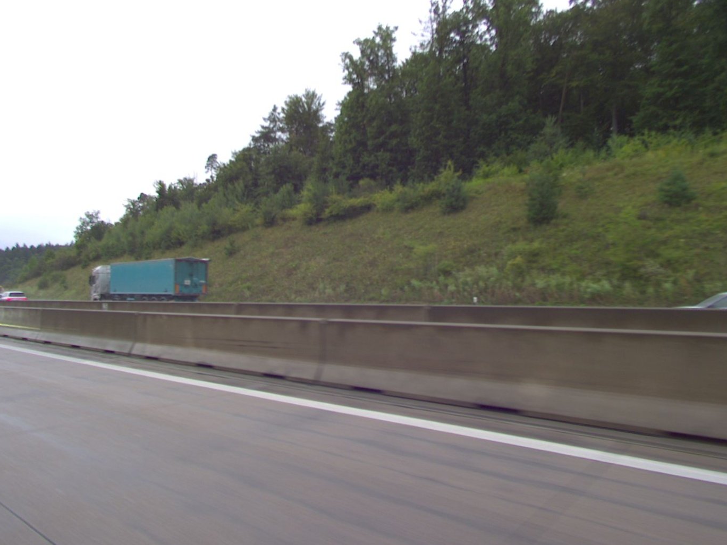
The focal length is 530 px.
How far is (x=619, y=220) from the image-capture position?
107ft

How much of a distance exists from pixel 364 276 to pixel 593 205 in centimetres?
1576

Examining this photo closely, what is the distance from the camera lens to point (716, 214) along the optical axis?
29.6m

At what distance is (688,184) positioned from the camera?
31279 mm

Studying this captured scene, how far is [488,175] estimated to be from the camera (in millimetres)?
54421

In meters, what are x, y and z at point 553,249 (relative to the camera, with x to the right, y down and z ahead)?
(11.23, -1.33, 32.74)

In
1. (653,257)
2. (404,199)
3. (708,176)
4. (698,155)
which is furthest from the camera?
(404,199)

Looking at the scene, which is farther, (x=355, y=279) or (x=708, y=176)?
(x=355, y=279)

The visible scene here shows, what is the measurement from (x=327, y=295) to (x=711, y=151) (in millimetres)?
26716

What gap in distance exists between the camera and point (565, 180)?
4020cm

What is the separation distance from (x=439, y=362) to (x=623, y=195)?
1271 inches

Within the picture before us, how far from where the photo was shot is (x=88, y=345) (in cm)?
1336

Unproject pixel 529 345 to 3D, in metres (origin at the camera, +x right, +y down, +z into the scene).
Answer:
(1.96, 0.85, 6.49)

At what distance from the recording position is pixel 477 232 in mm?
38207

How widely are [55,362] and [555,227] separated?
30.4 metres

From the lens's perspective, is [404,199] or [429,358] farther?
[404,199]

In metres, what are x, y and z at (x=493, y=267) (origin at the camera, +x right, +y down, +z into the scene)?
(8.01, -0.26, 33.75)

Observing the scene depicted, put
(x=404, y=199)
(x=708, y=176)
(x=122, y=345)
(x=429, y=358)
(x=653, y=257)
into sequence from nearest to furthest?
(x=429, y=358), (x=122, y=345), (x=653, y=257), (x=708, y=176), (x=404, y=199)

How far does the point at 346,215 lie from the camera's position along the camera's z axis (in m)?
51.2

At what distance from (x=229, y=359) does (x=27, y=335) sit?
10.9 meters

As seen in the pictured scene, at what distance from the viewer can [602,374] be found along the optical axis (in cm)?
604

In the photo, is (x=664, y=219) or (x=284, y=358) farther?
(x=664, y=219)

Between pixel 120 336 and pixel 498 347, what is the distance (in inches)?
378
